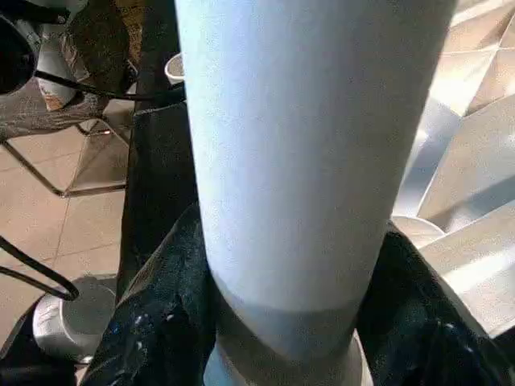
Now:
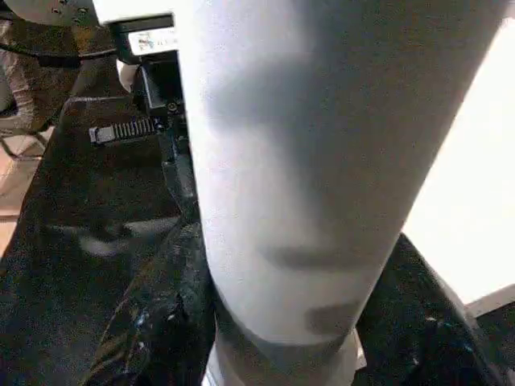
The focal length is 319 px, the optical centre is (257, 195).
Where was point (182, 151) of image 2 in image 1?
hidden
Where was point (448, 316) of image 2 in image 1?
on the gripper
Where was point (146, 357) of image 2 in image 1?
on the gripper
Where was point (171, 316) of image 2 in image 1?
on the gripper
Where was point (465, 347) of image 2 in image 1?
on the gripper
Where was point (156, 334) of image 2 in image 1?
on the gripper
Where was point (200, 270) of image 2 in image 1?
on the gripper
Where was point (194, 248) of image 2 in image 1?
on the gripper
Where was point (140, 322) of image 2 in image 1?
on the gripper
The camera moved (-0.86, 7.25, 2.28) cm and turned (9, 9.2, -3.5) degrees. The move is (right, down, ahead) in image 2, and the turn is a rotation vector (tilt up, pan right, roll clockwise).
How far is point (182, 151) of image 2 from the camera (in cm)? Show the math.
Same point in image 1: hidden, so can't triangulate
Depth by eye ≈ 22.1 cm
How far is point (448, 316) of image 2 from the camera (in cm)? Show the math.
Same point in image 1: it moves with the camera, so can't triangulate
Depth by eye ≈ 5.9 cm
